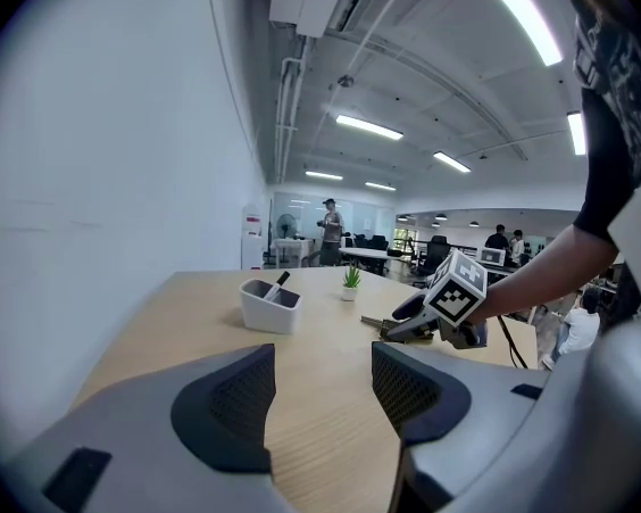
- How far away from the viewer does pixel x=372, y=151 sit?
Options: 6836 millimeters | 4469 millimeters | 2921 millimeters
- 4469 millimeters
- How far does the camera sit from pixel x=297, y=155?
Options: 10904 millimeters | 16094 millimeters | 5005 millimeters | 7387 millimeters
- 5005 millimeters
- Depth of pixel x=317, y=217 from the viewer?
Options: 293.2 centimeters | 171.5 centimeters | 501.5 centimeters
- 501.5 centimeters
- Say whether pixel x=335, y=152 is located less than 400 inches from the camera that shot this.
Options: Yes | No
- Yes
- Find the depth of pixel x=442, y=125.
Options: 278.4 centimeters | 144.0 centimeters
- 278.4 centimeters
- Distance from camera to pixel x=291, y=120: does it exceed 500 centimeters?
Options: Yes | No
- No
